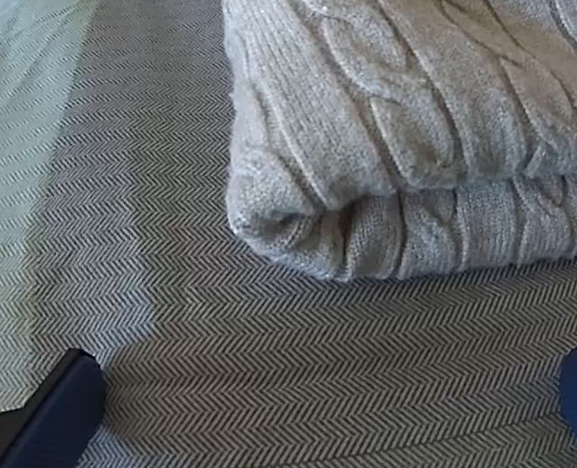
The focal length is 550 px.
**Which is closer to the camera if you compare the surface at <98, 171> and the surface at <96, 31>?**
The surface at <98, 171>.

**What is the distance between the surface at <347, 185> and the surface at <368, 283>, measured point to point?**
0.035 metres.

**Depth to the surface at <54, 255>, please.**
0.126 metres.

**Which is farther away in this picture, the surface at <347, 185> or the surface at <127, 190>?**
The surface at <127, 190>.

